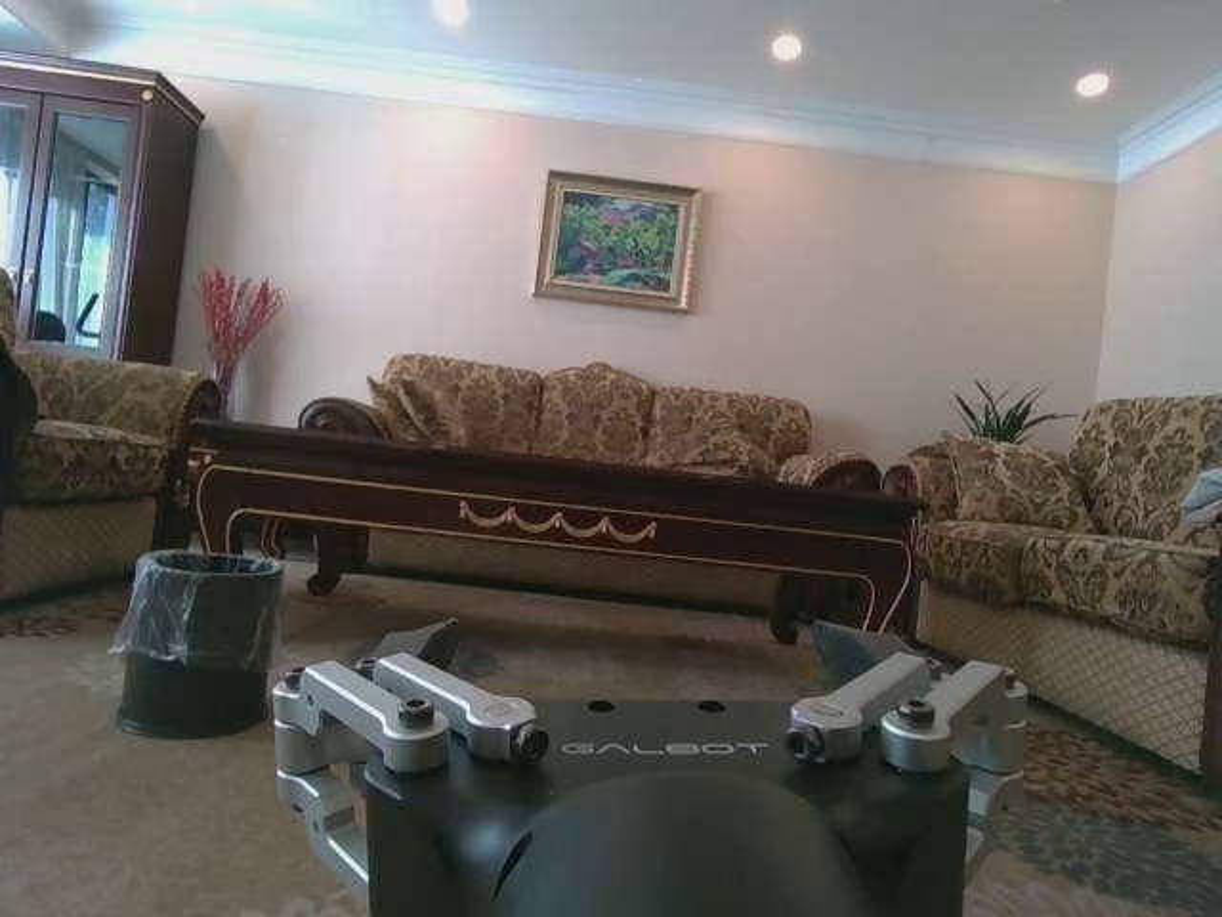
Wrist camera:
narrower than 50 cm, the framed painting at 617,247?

No.

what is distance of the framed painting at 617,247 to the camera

3809 mm, roughly.

